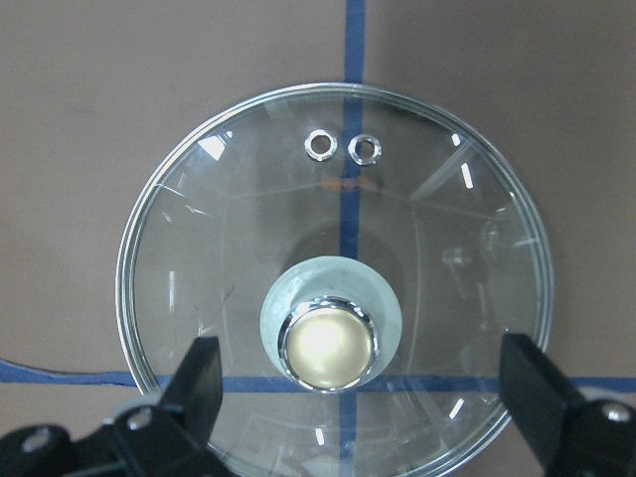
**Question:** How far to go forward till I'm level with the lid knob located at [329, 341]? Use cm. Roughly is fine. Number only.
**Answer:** 3

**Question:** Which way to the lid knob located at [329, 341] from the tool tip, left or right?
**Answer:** left

